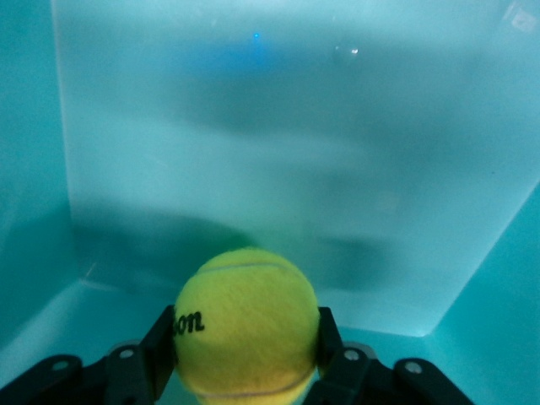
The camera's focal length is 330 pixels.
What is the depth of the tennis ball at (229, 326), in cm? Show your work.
Real size ≈ 5.6 cm
Edges: (174, 326), (317, 326)
Apparent size = 317 − 174 = 143 px
Distance = focal length × real size ÷ apparent size = 330 × 5.6 ÷ 143 = 12.9 cm
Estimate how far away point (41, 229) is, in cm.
14.3
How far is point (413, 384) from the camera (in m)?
0.10
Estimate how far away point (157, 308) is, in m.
0.19
